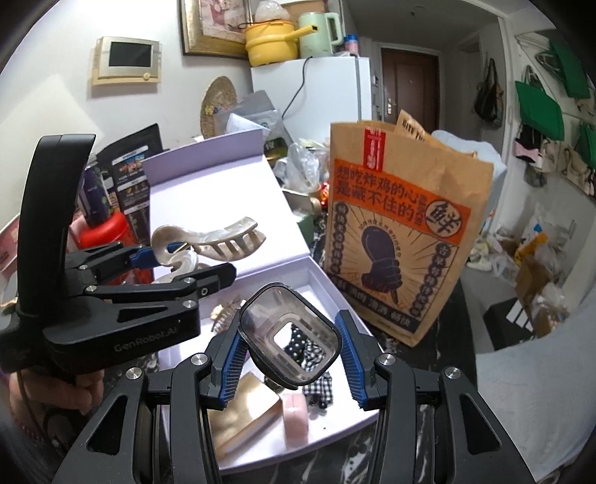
Of the small clip at pixel 223,312 and the box at pixel 298,275, the one in front from the camera's view is the small clip.
For the pink roll at pixel 295,413 versus the spot at pixel 189,306, closer to the camera is the spot at pixel 189,306.
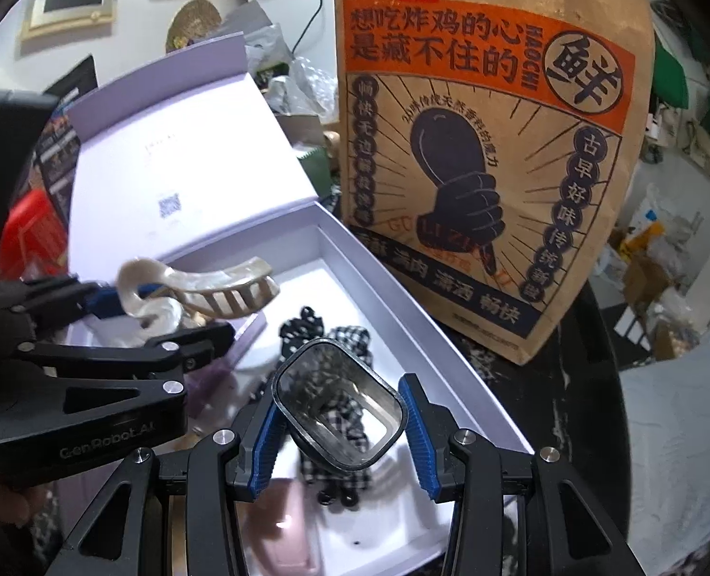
Of the spot at pixel 514,243 and the pink case at pixel 286,535, the one in front from the camera's view is the pink case at pixel 286,535.
For the brown paper bag at pixel 485,153 versus the spot at pixel 216,81, closer to the camera is the brown paper bag at pixel 485,153.
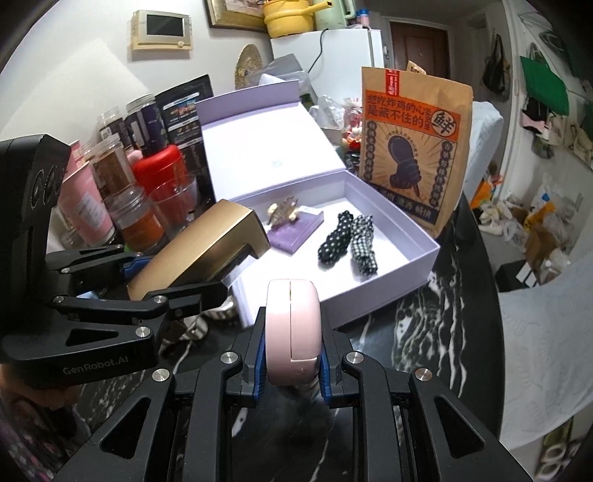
Of the spot at pixel 424,216 and the brown paper bag at pixel 411,148, the one in front from the camera's view is the brown paper bag at pixel 411,148.
For the round pink case at pixel 293,330 versus the lilac box at pixel 388,293, closer to the camera is the round pink case.
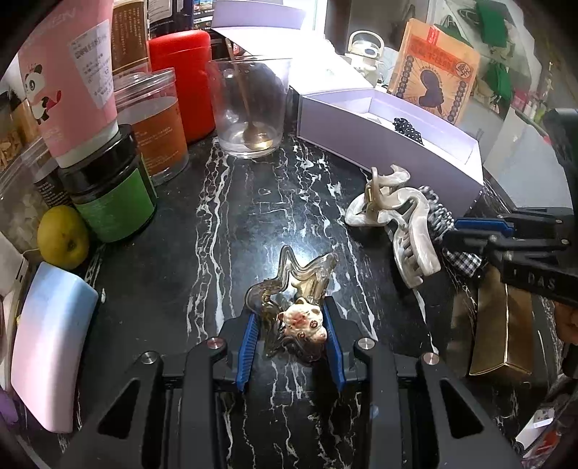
Of the spot at pixel 362,289 and the cat charm at pixel 293,310, the one in front from the camera's view is the cat charm at pixel 293,310.
For the spot at pixel 327,226 versus the spot at pixel 310,324, closer to the camera is the spot at pixel 310,324.
